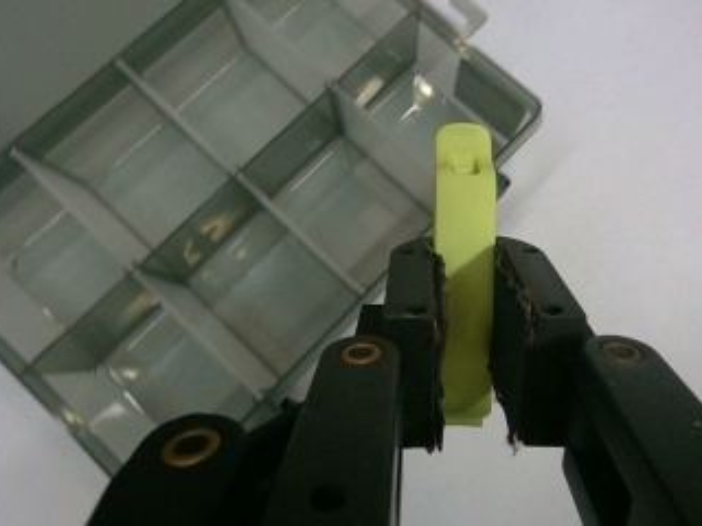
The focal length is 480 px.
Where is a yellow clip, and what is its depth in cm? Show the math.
Pixel: (466, 174)
Edges: (459, 424), (468, 126)
Span in pixels = √((468 − 459)² + (424 − 126)²) = 298 px
Physical span ≈ 5.7 cm
Distance = focal length × physical span ÷ span in pixels = 480 × 5.7 ÷ 298 = 9.2 cm
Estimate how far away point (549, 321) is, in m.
0.07
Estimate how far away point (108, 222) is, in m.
0.18
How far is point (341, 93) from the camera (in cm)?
17.5
